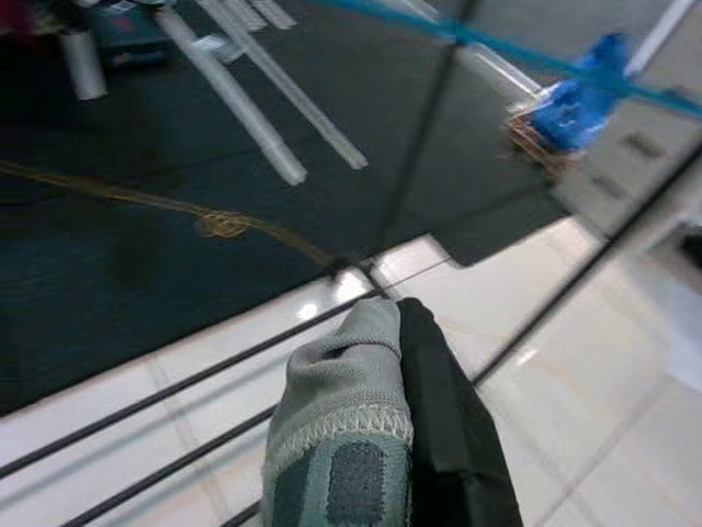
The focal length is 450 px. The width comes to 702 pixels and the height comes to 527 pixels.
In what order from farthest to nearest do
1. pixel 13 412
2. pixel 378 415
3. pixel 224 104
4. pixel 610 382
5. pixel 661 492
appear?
pixel 224 104 > pixel 610 382 > pixel 661 492 > pixel 13 412 > pixel 378 415

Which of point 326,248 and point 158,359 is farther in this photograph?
point 326,248

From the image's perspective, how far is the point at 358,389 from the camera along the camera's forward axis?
71mm

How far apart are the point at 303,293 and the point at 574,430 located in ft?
2.100

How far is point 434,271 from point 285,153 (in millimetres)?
517

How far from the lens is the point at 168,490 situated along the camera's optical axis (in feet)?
2.213

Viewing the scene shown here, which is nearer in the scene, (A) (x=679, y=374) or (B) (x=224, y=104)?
(A) (x=679, y=374)

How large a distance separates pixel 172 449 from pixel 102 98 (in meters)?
0.948

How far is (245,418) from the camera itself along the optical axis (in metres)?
0.769

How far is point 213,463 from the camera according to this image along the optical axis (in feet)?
2.339

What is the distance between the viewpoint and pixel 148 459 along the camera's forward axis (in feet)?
2.277

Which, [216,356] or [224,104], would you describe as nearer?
[216,356]

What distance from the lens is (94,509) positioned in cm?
54.6

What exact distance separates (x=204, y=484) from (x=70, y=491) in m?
0.188

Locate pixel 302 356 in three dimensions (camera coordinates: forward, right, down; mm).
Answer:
(92, -12, 20)

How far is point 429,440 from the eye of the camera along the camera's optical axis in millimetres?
64

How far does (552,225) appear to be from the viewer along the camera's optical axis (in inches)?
52.19

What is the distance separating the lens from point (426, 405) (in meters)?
0.070

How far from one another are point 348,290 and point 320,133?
0.543 m

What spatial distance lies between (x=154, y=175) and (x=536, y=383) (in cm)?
100.2

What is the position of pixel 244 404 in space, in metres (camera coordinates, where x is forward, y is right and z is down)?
(0.784, -0.204, 0.257)

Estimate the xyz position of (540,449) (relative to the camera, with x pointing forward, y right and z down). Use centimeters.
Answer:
(87.9, 36.3, 37.9)

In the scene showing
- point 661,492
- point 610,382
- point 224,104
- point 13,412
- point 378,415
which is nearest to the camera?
point 378,415
